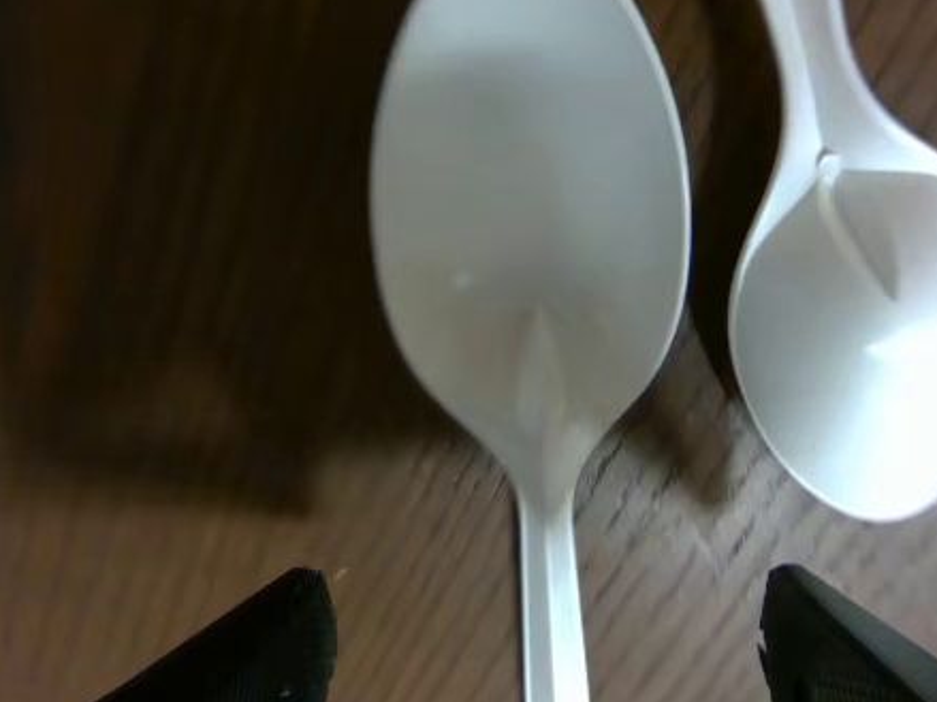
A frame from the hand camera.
> In the camera's picture, would you move the gripper up or down to point at the spoon seen at x=871, y=318?
Up.
> Quick one: lateral offset from the jaws to the spoon seen at x=871, y=318?
Right: 4.7 cm.
> How far does the camera sit from the spoon seen at x=871, y=318?
9.6 cm.
